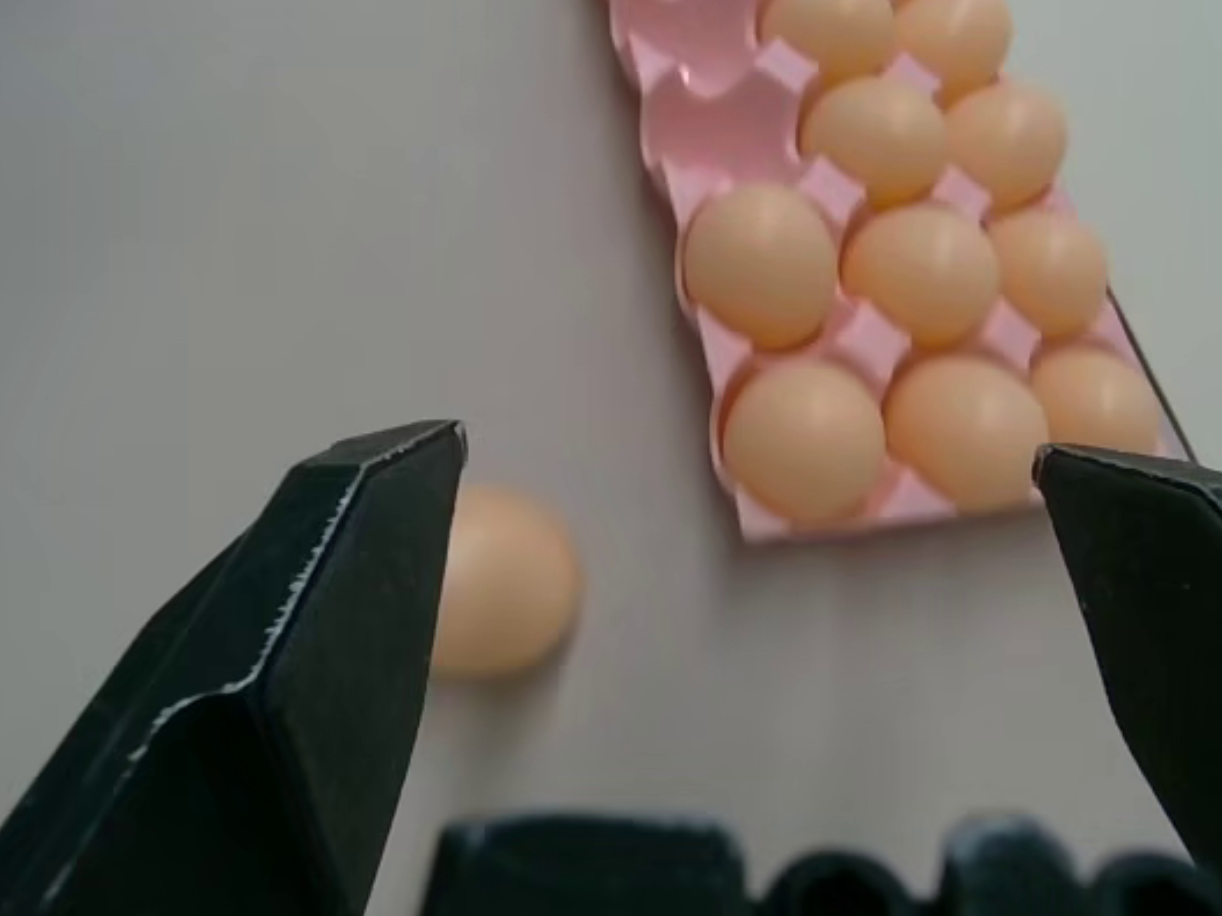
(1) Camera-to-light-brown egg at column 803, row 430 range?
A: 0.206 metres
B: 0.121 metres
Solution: A
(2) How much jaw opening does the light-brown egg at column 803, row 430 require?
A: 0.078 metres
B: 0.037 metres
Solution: B
